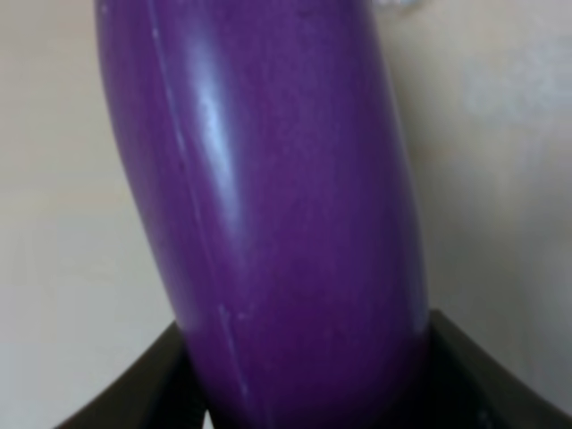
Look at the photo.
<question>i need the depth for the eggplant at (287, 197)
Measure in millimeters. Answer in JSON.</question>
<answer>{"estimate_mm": 77}</answer>
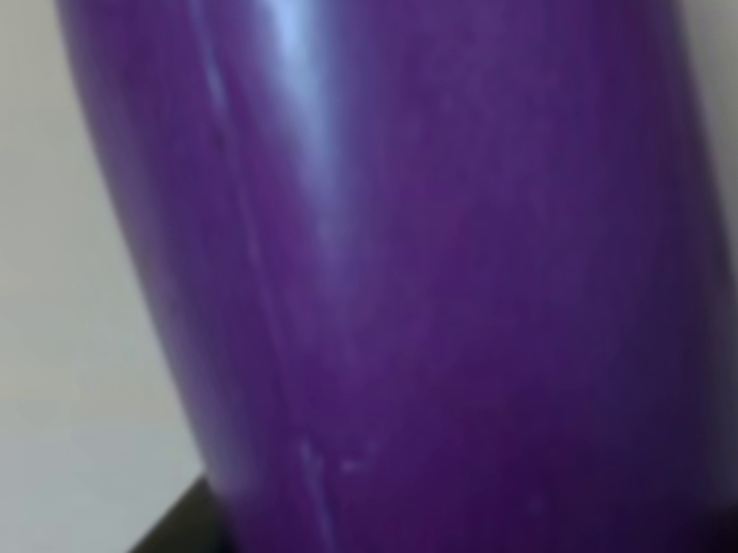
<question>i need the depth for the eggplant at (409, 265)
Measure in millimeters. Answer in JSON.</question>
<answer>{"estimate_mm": 78}</answer>
